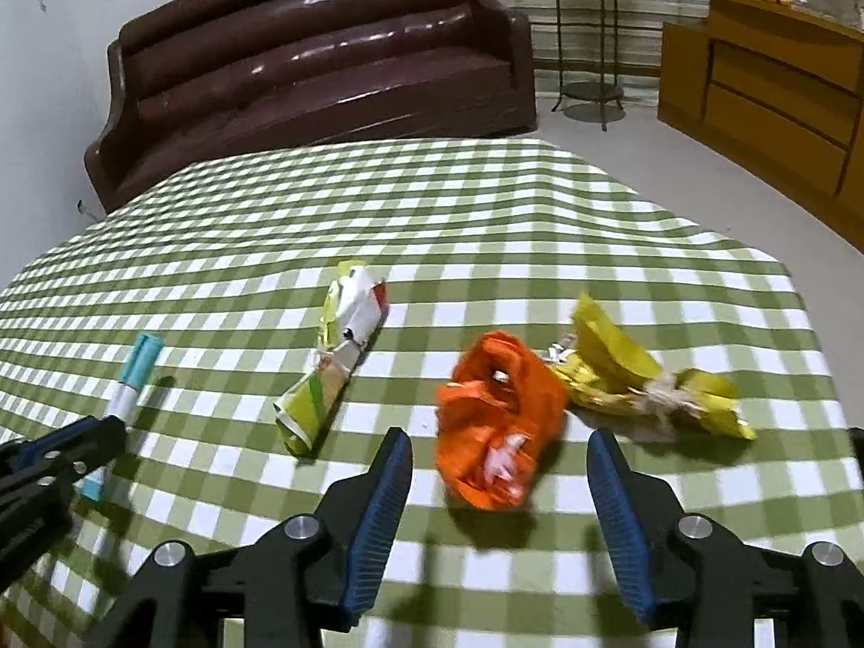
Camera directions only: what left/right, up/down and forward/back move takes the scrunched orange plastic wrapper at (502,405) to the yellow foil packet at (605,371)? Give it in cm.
3.3 cm right, then 0.7 cm up, then 2.1 cm forward
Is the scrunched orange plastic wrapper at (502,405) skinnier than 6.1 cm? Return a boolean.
true
